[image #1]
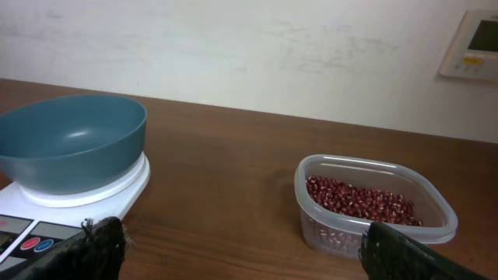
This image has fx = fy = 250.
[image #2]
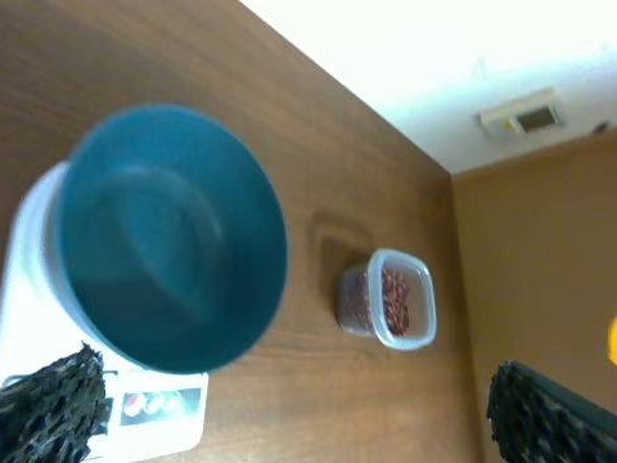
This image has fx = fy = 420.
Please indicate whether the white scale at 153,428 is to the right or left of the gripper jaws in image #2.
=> Left
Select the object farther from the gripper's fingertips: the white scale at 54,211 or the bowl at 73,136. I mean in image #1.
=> The bowl
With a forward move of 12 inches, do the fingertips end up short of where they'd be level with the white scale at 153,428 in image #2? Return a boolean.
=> False
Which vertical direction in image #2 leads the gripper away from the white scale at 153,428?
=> Up
